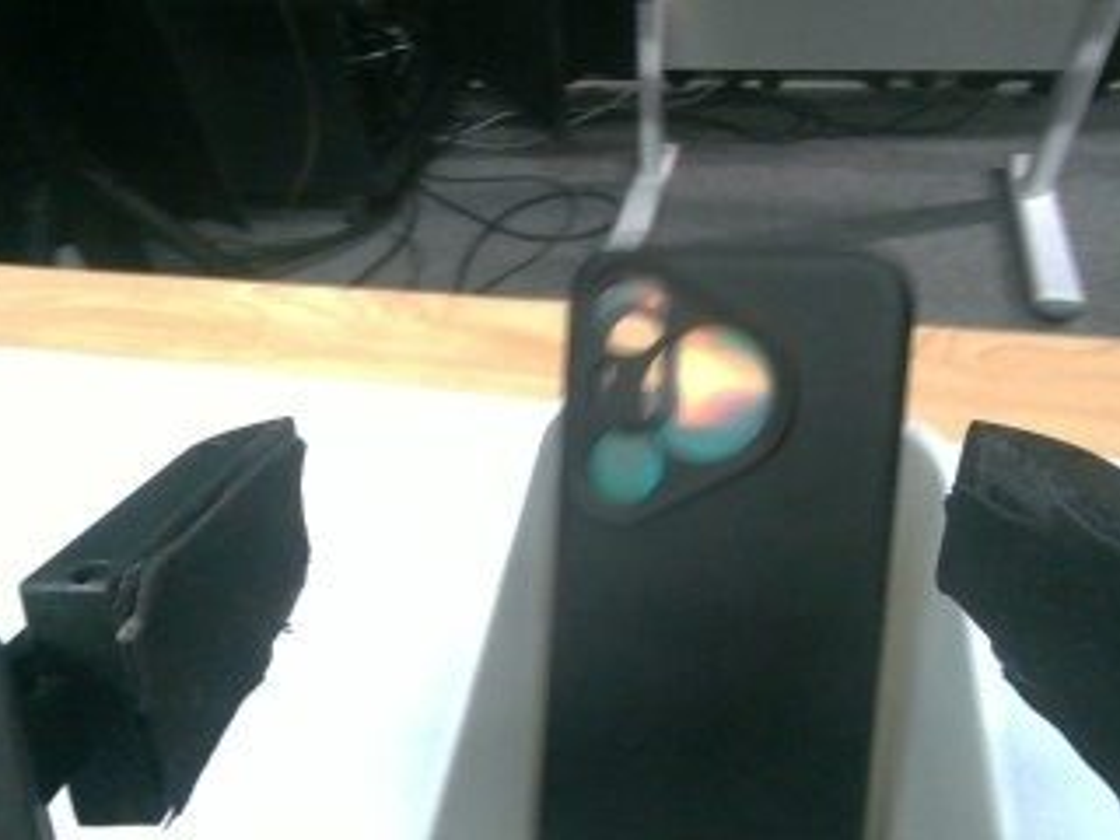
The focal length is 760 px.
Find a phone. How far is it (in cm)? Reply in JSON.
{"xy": [722, 561], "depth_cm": 17.6}
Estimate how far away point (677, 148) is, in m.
1.763
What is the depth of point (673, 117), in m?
1.865
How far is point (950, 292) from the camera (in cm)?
133.1
